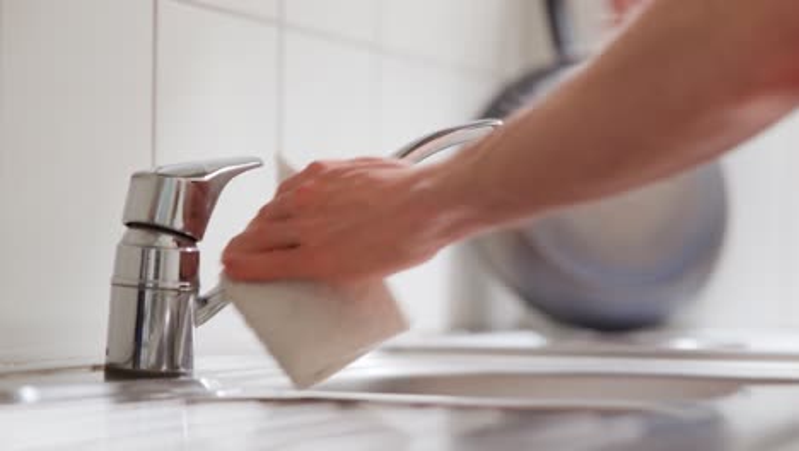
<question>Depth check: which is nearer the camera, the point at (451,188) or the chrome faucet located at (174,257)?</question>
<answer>point at (451,188)</answer>
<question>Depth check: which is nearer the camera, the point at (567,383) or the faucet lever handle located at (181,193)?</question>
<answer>faucet lever handle located at (181,193)</answer>
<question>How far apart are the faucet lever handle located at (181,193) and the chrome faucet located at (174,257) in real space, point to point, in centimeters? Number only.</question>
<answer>4.5</answer>
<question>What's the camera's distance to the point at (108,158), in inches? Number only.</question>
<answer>53.7</answer>
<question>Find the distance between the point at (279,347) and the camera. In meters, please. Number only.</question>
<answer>1.176</answer>
